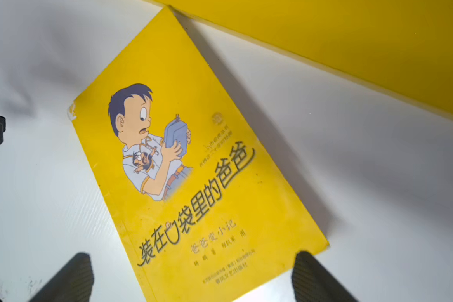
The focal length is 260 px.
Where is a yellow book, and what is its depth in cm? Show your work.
Position in the image: (213, 221)
Opposite edges: (114, 60), (246, 292)
Span in the image = √((246 − 114)² + (292 − 60)²) = 267 px
Actual span ≈ 21.2 cm
Depth = focal length × actual span ÷ span in the image = 260 × 21.2 ÷ 267 = 20.6 cm
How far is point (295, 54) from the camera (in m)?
0.193
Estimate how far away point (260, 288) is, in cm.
18.9
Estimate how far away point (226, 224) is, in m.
0.192
